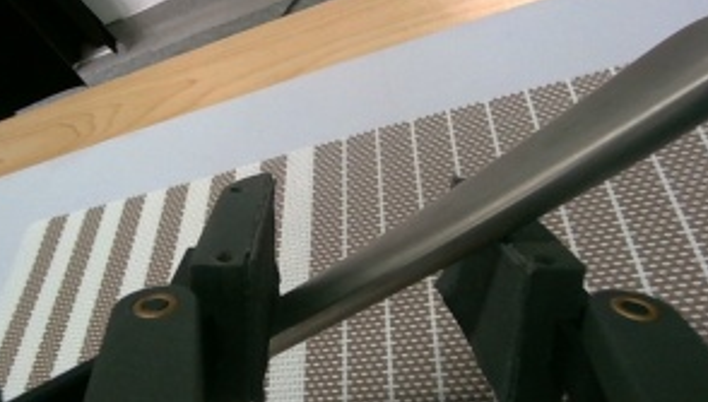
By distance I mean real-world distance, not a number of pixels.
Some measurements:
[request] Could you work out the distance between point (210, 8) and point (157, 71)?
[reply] 152.4 cm
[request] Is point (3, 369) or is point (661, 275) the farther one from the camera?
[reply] Point (3, 369)
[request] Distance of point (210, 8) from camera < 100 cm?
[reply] No
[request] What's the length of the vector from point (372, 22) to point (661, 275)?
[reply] 18.3 cm
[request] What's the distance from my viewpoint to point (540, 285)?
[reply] 7.4 cm
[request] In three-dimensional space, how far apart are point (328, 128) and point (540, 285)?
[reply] 13.9 cm
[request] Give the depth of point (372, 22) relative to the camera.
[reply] 26.2 cm
